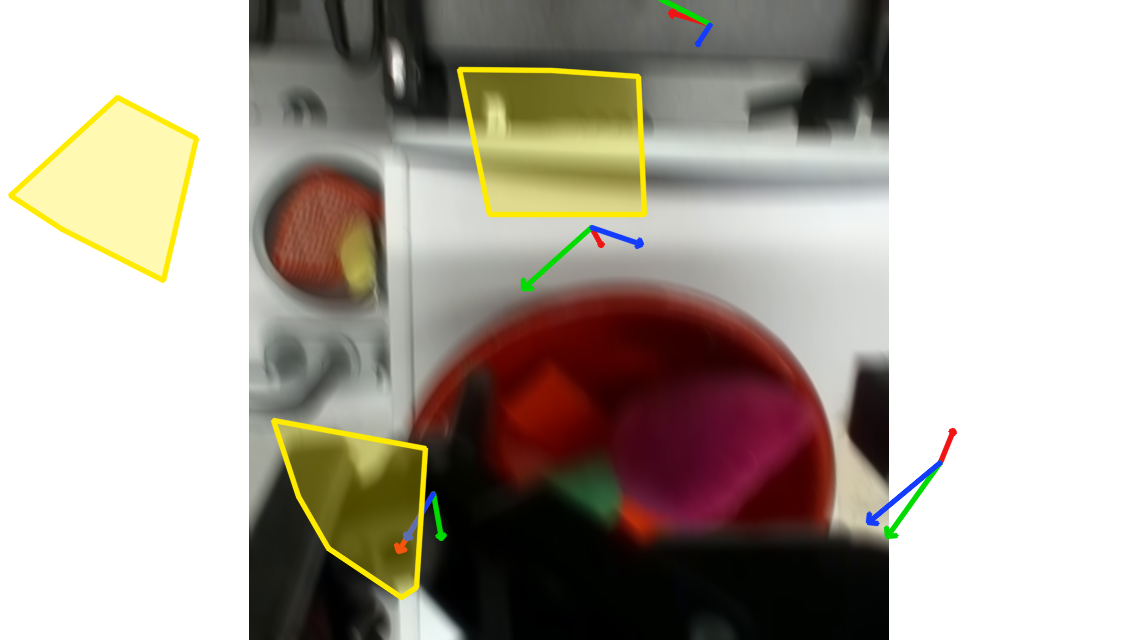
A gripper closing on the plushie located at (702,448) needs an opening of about 0.066 metres.
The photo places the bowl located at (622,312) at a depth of 0.232 metres.
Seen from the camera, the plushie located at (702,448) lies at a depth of 0.223 metres.
